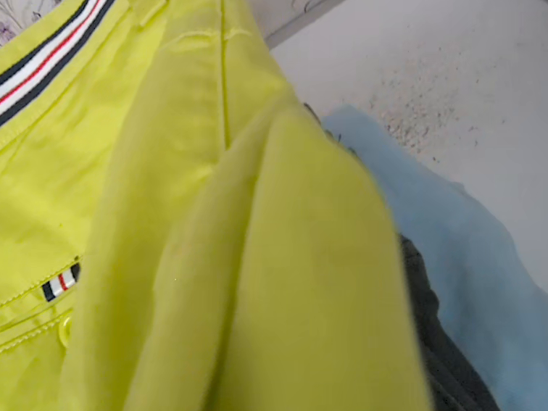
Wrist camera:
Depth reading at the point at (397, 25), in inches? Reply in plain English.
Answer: Estimated at 19.4 inches.
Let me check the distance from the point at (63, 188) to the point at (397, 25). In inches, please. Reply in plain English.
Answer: 14.6 inches or so.
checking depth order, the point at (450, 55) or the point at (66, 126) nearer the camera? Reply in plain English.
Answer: Should be the point at (66, 126).
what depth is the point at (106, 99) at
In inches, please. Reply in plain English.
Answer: The camera is 8.4 inches from the point at (106, 99).
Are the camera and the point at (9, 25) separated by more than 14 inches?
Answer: Yes
